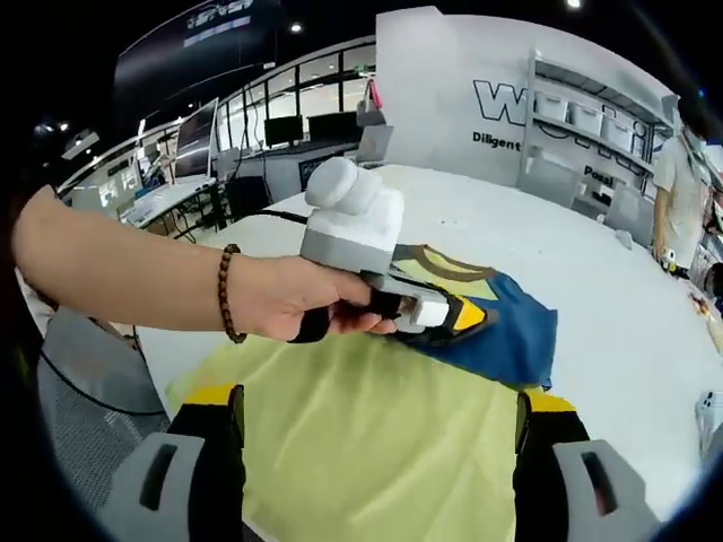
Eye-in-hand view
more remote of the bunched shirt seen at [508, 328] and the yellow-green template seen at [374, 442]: The bunched shirt
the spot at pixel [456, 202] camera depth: 633 millimetres
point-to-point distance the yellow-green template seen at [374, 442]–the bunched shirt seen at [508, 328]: 203 millimetres
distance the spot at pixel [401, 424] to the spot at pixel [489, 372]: 106 millimetres
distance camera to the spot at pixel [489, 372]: 215 millimetres
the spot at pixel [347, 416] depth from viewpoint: 188 millimetres
